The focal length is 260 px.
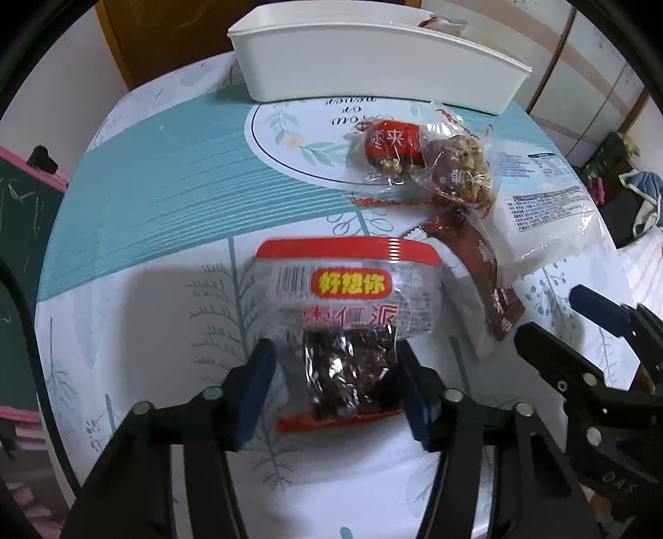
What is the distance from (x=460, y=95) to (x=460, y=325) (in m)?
0.243

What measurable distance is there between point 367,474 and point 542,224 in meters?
0.180

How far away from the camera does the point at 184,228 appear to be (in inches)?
5.87

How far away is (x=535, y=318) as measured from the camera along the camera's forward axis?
12.7 centimetres

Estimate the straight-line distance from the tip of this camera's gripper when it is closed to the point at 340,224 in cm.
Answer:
7.1

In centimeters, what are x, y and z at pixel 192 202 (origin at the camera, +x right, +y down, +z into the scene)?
(-9.7, -5.6, 15.7)

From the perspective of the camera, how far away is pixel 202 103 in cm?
21.1

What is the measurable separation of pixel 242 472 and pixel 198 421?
69 mm

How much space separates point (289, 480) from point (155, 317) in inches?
4.71

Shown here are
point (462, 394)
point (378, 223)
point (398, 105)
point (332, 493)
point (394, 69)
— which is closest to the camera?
point (462, 394)

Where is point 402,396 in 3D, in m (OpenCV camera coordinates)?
(0.030, 0.047, 0.093)

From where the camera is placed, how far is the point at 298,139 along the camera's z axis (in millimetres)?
177

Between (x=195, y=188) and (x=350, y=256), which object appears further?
(x=195, y=188)

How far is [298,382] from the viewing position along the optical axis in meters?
0.112

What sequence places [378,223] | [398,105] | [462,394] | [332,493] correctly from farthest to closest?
[398,105], [378,223], [332,493], [462,394]

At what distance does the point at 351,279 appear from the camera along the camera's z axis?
0.100 meters

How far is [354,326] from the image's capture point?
99 mm

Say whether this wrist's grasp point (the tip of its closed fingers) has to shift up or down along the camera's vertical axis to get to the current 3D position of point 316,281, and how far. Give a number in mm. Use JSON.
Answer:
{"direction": "up", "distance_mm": 35}

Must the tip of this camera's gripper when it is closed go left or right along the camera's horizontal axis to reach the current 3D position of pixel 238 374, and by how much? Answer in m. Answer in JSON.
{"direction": "left", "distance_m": 0.033}

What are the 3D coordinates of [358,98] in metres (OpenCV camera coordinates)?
(0.028, -0.180, 0.203)

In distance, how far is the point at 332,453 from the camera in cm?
10.5

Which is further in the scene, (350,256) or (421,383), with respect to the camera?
(350,256)

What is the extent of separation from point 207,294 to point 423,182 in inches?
5.54

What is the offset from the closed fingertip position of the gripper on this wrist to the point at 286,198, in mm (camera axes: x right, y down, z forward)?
(-27, -87, 25)

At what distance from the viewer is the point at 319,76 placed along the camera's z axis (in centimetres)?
17.8

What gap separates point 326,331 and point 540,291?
15.4 centimetres

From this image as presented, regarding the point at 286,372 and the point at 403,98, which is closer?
the point at 286,372
